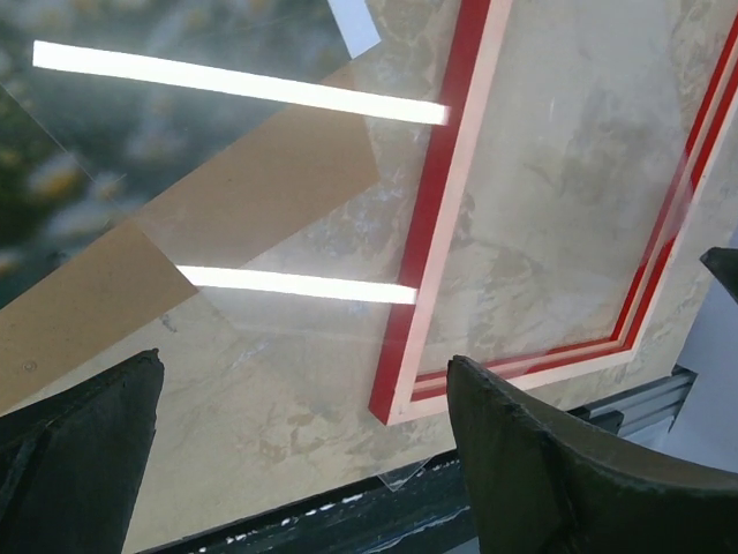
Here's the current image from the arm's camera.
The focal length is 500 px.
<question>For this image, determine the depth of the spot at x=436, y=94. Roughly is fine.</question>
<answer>Roughly 27 centimeters from the viewpoint.</answer>
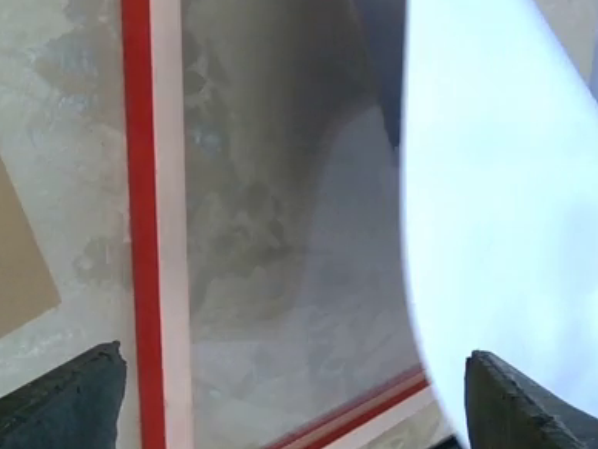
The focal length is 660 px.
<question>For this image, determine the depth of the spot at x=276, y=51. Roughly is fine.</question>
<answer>Roughly 35 centimeters from the viewpoint.</answer>
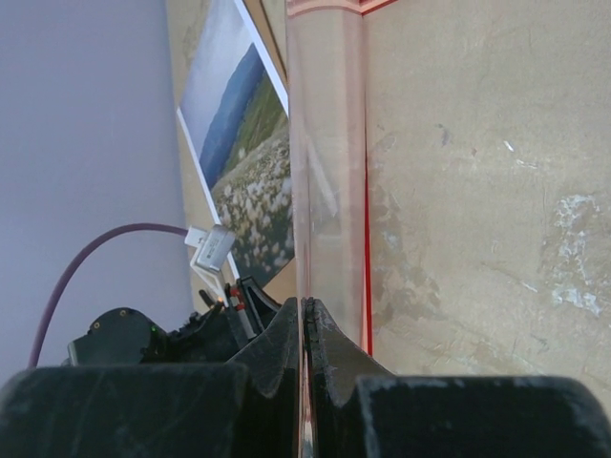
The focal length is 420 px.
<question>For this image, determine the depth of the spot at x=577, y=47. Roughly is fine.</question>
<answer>Roughly 24 centimeters from the viewpoint.</answer>
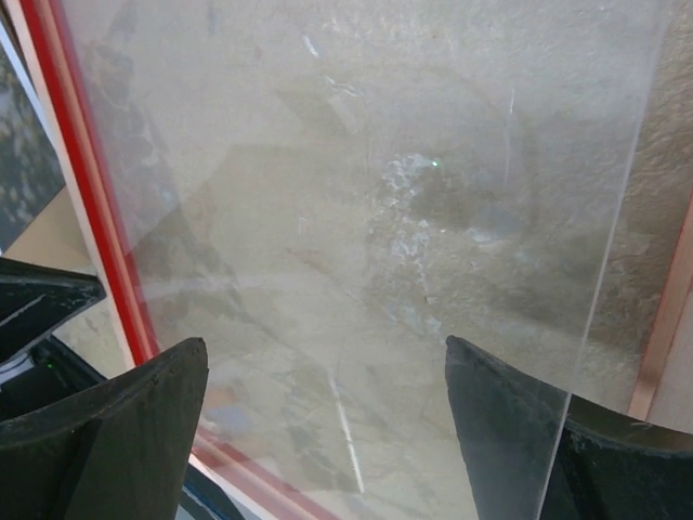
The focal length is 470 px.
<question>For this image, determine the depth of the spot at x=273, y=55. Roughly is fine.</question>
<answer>Roughly 18 centimeters from the viewpoint.</answer>
